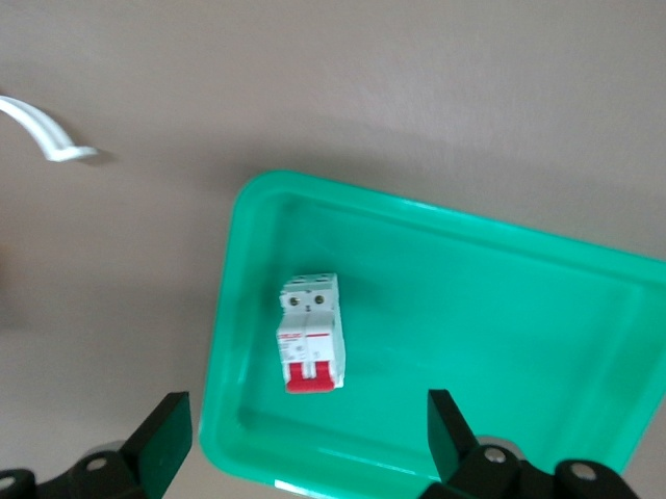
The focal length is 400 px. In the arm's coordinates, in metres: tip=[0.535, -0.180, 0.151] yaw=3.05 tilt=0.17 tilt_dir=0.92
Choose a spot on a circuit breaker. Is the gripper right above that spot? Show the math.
Circuit breaker: pixel (310, 333)
Where the gripper would land: (333, 293)
Gap right in the picture ≈ -0.012 m
Gap up in the picture ≈ -0.018 m
Picture right, in the arm's axes = (cos(yaw), sin(yaw)) = (cos(3.05), sin(3.05)) = (-0.996, 0.091)
Picture up, in the arm's axes = (-sin(yaw), cos(yaw)) = (-0.091, -0.996)
Move = gap right × picture right + gap up × picture up = -0.012 × (-0.996, 0.091) + (-0.018) × (-0.091, -0.996) = (0.014, 0.017) m
Target = tip + move = (0.535, -0.180) + (0.014, 0.017) = (0.549, -0.163) m
Distance to move = √(0.014² + 0.017²) = 0.022 m
Lined up (within 0.02 m)? 0.022 ≥ 0.02, so no
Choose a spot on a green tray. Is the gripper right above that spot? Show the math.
Green tray: pixel (437, 218)
Where the gripper would land: (333, 293)
Gap right in the picture ≈ 0.070 m
Gap up in the picture ≈ 0.050 m
Picture right, in the arm's axes = (cos(yaw), sin(yaw)) = (cos(3.05), sin(3.05)) = (-0.996, 0.091)
Picture up, in the arm's axes = (-sin(yaw), cos(yaw)) = (-0.091, -0.996)
Move = gap right × picture right + gap up × picture up = 0.070 × (-0.996, 0.091) + 0.050 × (-0.091, -0.996) = (-0.074, -0.043) m
Target = tip + move = (0.535, -0.180) + (-0.074, -0.043) = (0.461, -0.223) m
Distance to move = √((-0.074)² + (-0.043)²) = 0.086 m
Lined up (within 0.02 m)? 0.086 ≥ 0.02, so no
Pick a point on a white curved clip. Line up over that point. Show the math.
White curved clip: pixel (42, 134)
Where the gripper would land: (333, 293)
Gap right in the picture ≈ -0.208 m
Gap up in the picture ≈ 0.109 m
Picture right, in the arm's axes = (cos(yaw), sin(yaw)) = (cos(3.05), sin(3.05)) = (-0.996, 0.091)
Picture up, in the arm's axes = (-sin(yaw), cos(yaw)) = (-0.091, -0.996)
Move = gap right × picture right + gap up × picture up = -0.208 × (-0.996, 0.091) + 0.109 × (-0.091, -0.996) = (0.197, -0.127) m
Target = tip + move = (0.535, -0.180) + (0.197, -0.127) = (0.732, -0.307) m
Distance to move = √(0.197² + (-0.127)²) = 0.234 m
Lined up already (within 0.02 m)? 0.234 ≥ 0.02, so no
